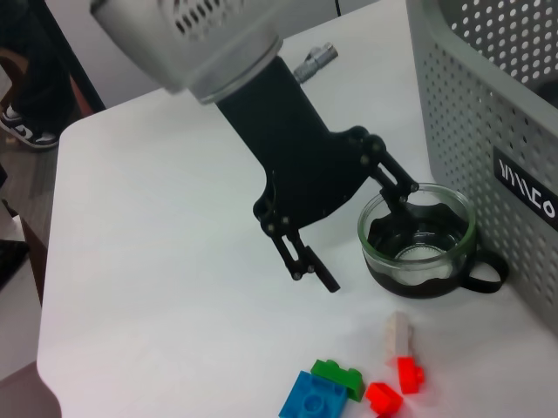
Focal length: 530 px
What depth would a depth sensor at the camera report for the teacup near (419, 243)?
392mm

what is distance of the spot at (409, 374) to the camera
312mm

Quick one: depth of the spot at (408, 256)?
389mm

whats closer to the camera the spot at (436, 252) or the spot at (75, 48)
The spot at (436, 252)

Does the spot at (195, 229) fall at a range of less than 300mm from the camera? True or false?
False

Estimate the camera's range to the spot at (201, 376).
368mm

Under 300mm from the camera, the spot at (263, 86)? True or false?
True

